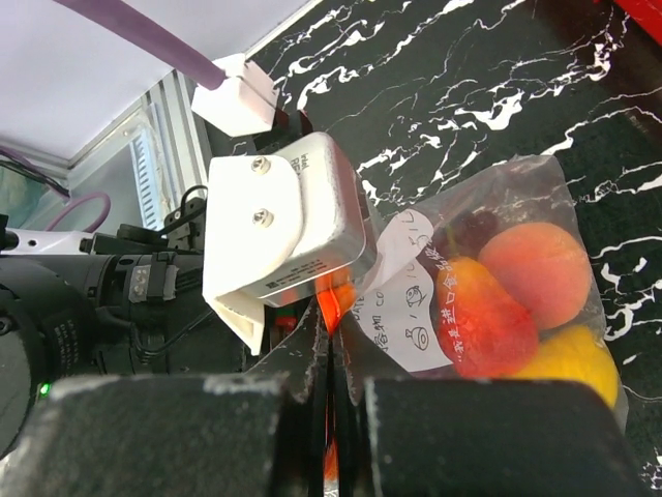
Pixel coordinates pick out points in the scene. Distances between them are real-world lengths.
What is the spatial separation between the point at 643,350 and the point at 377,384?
13.25 inches

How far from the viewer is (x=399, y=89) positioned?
15.93 inches

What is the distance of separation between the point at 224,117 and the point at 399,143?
0.993ft

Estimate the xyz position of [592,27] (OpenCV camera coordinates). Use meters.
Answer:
(0.211, -0.185, 0.328)

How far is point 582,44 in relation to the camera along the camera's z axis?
33.0 centimetres

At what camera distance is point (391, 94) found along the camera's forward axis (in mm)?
408

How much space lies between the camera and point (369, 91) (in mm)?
421

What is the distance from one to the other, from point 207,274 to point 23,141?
0.694m

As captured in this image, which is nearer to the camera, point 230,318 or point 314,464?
point 314,464

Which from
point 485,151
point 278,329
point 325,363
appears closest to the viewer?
point 325,363

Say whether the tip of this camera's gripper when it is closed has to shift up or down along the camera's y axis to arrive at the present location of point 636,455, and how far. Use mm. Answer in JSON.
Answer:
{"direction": "down", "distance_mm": 122}

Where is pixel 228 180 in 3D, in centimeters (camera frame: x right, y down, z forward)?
(-3.3, -2.2, 12.4)

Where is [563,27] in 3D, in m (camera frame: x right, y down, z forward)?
(0.193, -0.191, 0.339)

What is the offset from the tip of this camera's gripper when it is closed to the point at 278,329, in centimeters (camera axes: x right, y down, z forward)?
(-2.0, 1.0, 0.7)

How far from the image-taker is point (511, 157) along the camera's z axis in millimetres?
345

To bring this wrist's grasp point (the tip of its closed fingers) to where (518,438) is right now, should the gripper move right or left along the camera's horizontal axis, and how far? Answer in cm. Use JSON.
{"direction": "right", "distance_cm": 1.6}

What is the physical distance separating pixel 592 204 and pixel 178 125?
19.84 inches

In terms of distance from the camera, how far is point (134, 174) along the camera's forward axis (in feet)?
1.936

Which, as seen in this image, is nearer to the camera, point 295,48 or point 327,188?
point 327,188

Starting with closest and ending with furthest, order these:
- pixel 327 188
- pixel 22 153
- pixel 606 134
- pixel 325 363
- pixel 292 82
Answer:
pixel 325 363, pixel 327 188, pixel 606 134, pixel 292 82, pixel 22 153

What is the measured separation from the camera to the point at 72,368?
0.151m

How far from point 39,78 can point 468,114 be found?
1.796ft

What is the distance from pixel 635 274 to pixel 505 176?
0.399 ft

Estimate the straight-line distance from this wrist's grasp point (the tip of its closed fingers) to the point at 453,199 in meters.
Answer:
0.243

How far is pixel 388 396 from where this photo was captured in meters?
0.033

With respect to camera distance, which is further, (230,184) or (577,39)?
(577,39)

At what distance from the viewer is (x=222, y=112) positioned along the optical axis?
0.116m
